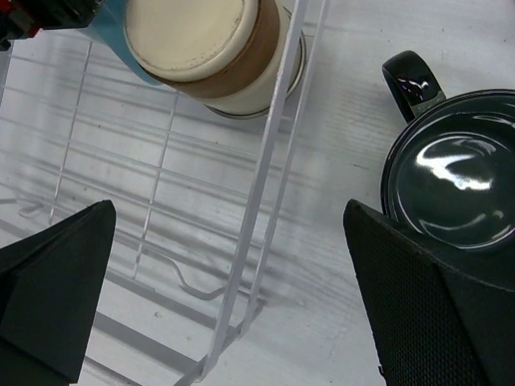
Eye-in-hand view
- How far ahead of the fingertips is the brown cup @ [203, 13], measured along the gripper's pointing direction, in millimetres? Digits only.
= 67
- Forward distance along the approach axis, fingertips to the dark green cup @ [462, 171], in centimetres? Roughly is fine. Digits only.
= 6
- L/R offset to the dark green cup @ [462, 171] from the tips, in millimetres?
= right by 139
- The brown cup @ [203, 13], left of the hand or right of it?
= left
